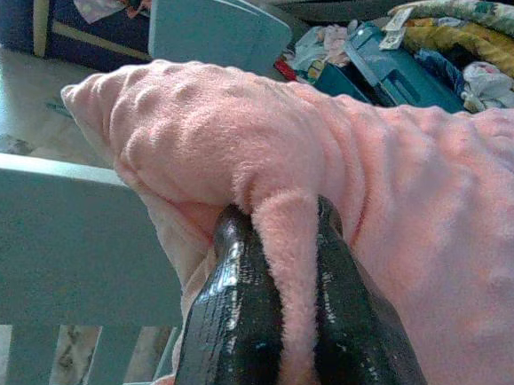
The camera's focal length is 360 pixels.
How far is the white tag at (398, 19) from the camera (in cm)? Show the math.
Physical size ~ 7.6 cm
Edges: (390, 30), (409, 7)
Size in the image = sqrt((409 - 390)**2 + (30 - 7)**2) = 30 px
Distance = focal length * physical size / size in the image = 360 * 7.6 / 30 = 91.2 cm
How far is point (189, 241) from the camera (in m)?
0.11
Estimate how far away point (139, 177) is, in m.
0.12
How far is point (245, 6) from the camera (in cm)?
97.5
